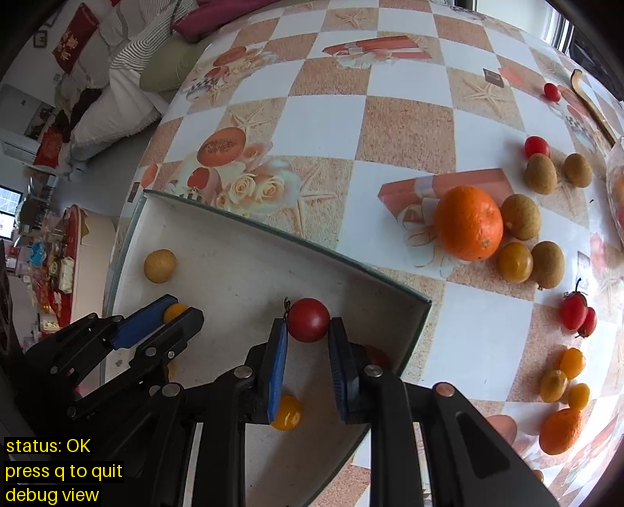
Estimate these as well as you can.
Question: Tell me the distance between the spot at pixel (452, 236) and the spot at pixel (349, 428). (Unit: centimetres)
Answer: 12 centimetres

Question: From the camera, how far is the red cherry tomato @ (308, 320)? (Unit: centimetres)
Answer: 11 centimetres

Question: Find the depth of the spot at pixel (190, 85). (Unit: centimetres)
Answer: 22 centimetres

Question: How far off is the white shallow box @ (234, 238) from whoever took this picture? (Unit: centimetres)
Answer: 15 centimetres

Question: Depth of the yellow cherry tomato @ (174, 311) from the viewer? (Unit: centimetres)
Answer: 14 centimetres

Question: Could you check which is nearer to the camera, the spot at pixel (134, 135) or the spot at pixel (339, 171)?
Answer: the spot at pixel (339, 171)

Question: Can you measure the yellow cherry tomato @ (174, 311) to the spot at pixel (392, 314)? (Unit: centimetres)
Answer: 14 centimetres

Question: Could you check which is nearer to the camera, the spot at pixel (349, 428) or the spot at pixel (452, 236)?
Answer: the spot at pixel (452, 236)

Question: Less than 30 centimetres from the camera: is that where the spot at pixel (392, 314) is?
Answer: yep

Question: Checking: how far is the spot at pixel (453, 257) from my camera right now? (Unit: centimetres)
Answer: 11 centimetres

